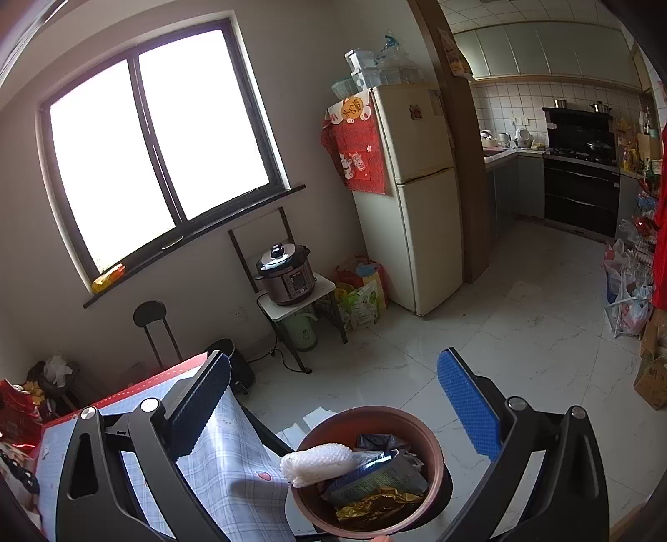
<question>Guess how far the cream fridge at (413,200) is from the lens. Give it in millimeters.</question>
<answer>1218 mm</answer>
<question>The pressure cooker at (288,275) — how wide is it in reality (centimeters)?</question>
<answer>26.9 cm</answer>
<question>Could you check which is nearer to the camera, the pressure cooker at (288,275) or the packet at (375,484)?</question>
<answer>the packet</answer>
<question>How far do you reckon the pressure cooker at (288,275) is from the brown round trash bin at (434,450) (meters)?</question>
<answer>1.026 m</answer>
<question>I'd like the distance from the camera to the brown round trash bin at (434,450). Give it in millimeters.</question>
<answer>326 mm</answer>
